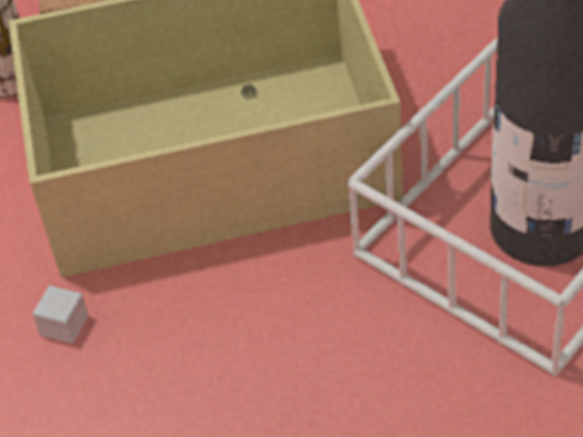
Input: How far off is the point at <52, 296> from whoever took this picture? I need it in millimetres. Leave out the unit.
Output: 1103
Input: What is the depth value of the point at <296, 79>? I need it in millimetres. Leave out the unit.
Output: 1284
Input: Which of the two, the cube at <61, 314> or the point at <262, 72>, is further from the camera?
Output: point at <262, 72>
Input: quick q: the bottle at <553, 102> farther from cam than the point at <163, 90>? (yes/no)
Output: No
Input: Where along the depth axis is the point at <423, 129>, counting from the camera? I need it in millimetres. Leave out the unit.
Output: 1128
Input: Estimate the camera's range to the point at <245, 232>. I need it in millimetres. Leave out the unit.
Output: 1166
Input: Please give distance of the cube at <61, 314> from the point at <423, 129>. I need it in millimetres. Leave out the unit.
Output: 331
